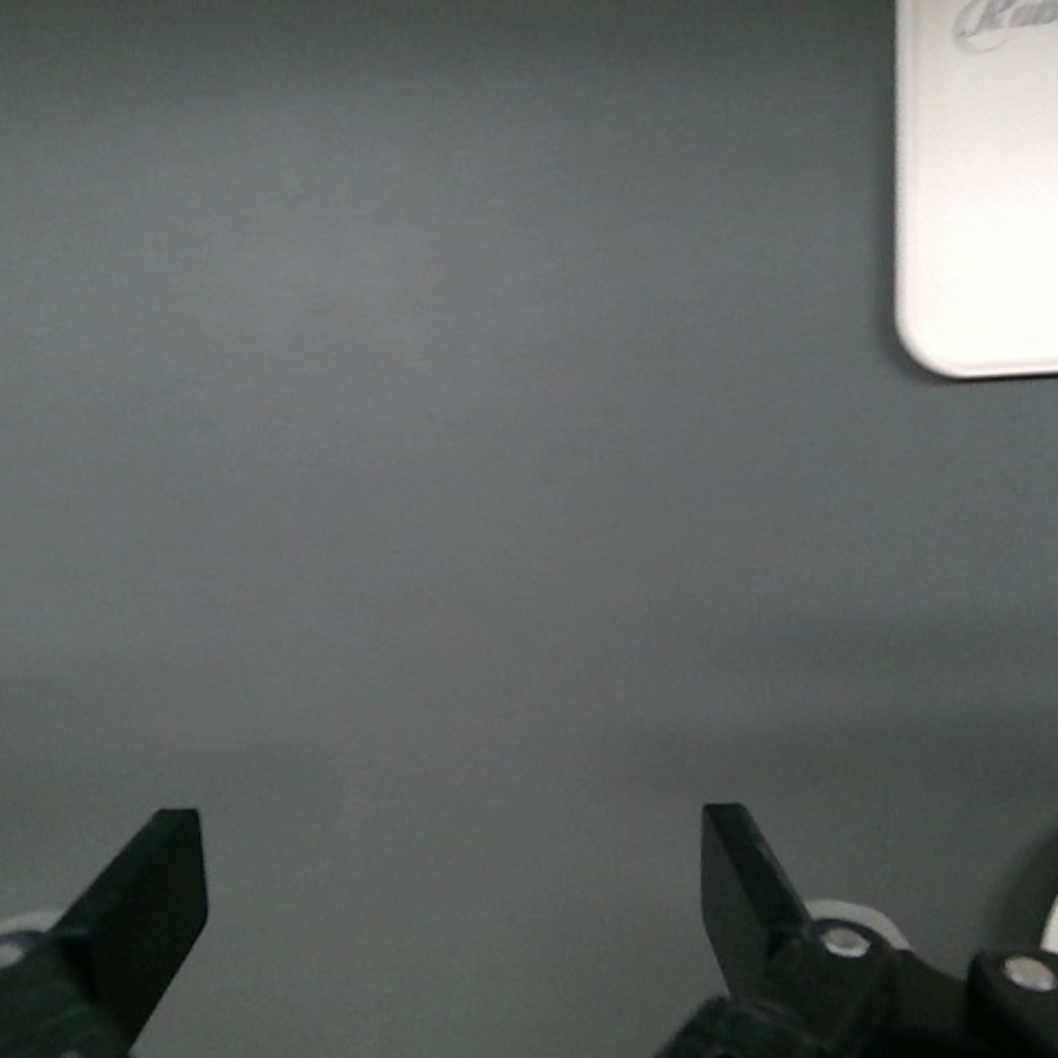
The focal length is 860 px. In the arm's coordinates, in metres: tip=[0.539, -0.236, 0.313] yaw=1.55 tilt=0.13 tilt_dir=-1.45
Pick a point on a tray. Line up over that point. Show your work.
Tray: pixel (1054, 199)
Spot straight below the gripper: (567, 587)
Error right in the picture: about 0.245 m
Error up in the picture: about 0.198 m
Picture right, in the arm's axes = (cos(yaw), sin(yaw)) = (cos(1.55), sin(1.55)) = (0.021, 1.000)
Picture up, in the arm's axes = (-sin(yaw), cos(yaw)) = (-1.000, 0.021)
Move = error right * picture right + error up * picture up = 0.245 * (0.021, 1.000) + 0.198 * (-1.000, 0.021) = (-0.193, 0.249) m
Goal = tip + move = (0.539, -0.236) + (-0.193, 0.249) = (0.346, 0.013) m
Length of the move = sqrt((-0.193)^2 + 0.249^2) = 0.315 m
Lined up before the move (within 0.02 m)? 0.315 >= 0.02, so no
